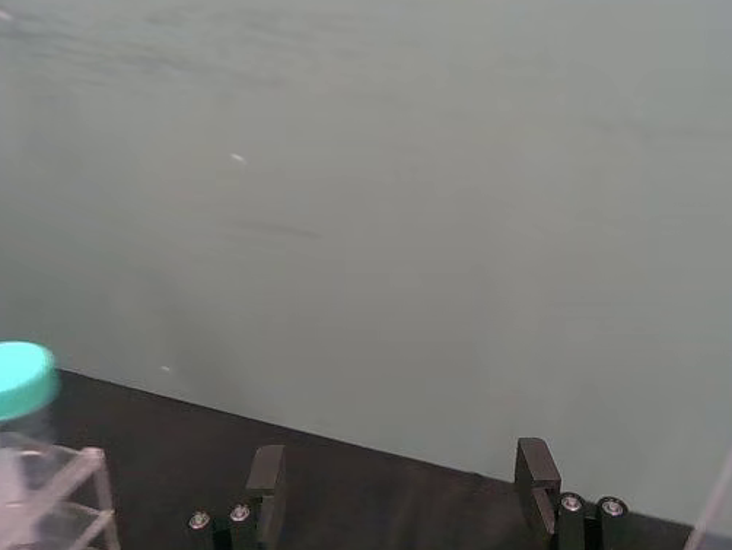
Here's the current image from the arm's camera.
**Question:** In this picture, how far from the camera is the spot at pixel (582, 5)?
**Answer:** 52.7cm.

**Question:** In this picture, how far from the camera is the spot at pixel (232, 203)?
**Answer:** 73.2cm.

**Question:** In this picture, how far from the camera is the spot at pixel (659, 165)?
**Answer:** 56.8cm.

